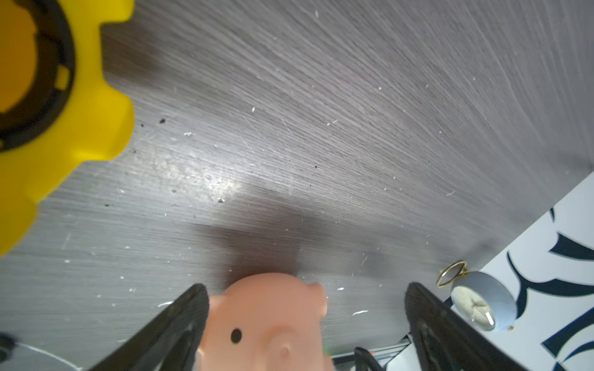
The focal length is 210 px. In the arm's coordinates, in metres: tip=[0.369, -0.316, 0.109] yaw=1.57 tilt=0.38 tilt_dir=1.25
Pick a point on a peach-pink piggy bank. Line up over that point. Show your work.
Peach-pink piggy bank: pixel (263, 333)
Going straight down, the gripper lands at: (262, 184)
Error right in the picture ≈ -0.022 m
Error up in the picture ≈ -0.077 m
Picture right, in the arm's axes = (cos(yaw), sin(yaw)) = (cos(1.57), sin(1.57)) = (0.001, 1.000)
Picture up, in the arm's axes = (-sin(yaw), cos(yaw)) = (-1.000, 0.001)
Move = error right × picture right + error up × picture up = -0.022 × (0.001, 1.000) + (-0.077) × (-1.000, 0.001) = (0.077, -0.022) m
Target = tip + move = (0.369, -0.316) + (0.077, -0.022) = (0.446, -0.338) m
Length of the move = √(0.077² + (-0.022)²) = 0.080 m
Lined up already (within 0.02 m)? 0.080 ≥ 0.02, so no
